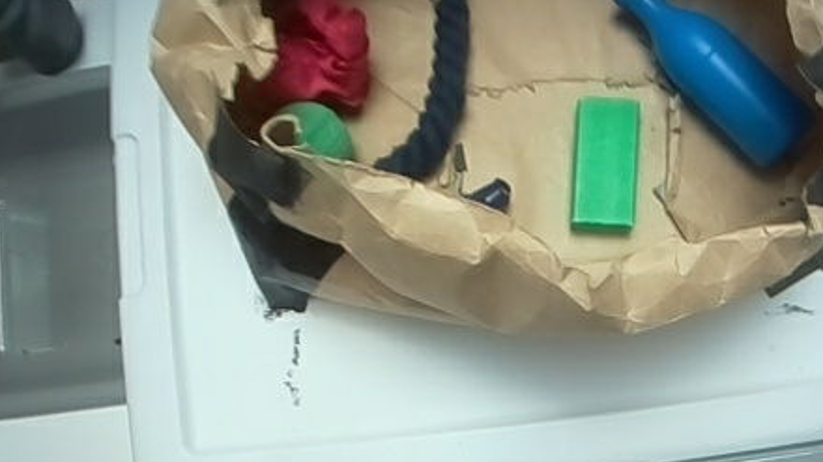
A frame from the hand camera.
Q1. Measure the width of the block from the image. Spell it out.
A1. Thirty millimetres

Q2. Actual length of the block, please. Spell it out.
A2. Sixty-five millimetres

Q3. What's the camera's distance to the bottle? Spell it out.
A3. Two hundred seventy millimetres

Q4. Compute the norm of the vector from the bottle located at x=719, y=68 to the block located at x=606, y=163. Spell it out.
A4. Sixty-four millimetres

